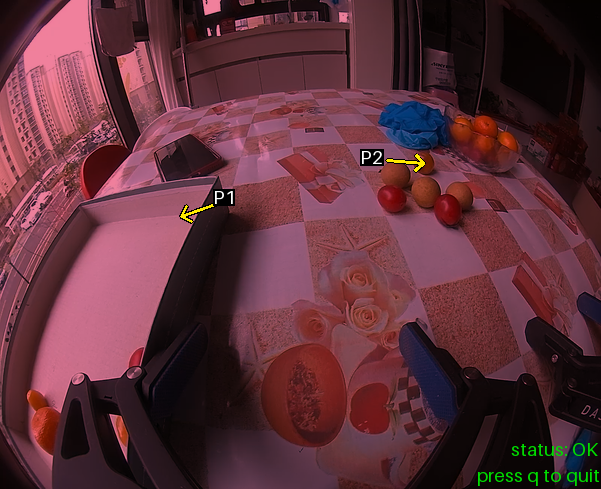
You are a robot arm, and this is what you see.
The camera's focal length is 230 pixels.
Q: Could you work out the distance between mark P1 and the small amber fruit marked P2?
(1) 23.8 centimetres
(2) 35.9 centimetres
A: 1
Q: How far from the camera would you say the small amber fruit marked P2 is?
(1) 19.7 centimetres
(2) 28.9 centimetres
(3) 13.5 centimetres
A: 1
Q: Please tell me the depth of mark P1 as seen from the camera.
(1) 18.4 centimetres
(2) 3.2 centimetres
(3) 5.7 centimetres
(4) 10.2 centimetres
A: 1
